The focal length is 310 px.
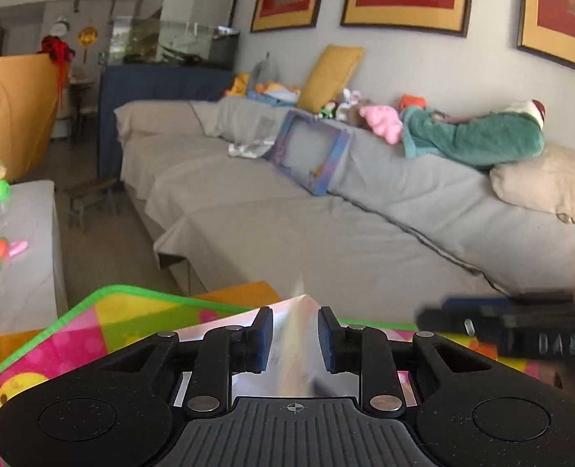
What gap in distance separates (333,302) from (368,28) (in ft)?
4.407

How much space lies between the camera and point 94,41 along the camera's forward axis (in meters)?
3.392

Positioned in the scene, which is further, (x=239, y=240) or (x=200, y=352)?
(x=239, y=240)

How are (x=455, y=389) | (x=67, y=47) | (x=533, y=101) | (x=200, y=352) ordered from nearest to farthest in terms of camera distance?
(x=455, y=389) → (x=200, y=352) → (x=533, y=101) → (x=67, y=47)

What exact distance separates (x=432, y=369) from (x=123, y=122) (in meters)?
1.980

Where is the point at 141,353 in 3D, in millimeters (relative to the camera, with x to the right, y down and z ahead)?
(-43, 35, 78)

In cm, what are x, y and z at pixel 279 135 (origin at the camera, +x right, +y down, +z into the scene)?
(-3.9, -46.8, 142.7)

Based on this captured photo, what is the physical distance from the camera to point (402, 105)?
1119mm

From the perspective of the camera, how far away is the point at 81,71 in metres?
3.132

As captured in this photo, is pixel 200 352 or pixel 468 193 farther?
pixel 468 193

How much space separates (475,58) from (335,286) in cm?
103.6

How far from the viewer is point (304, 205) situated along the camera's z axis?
1023mm

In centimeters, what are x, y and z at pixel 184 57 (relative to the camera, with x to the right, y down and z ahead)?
(-78.6, -134.3, 199.2)

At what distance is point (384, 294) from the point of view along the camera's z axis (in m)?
0.609

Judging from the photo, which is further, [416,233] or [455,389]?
[416,233]

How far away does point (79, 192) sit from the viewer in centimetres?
136.0

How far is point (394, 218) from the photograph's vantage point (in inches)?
40.23

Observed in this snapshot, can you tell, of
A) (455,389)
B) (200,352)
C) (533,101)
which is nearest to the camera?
(455,389)

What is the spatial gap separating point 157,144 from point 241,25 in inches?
51.52

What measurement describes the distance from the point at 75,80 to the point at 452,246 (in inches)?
161.26

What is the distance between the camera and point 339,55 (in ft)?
4.314

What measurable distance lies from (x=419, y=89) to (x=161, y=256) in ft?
3.878

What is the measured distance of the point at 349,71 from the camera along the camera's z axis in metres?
1.292
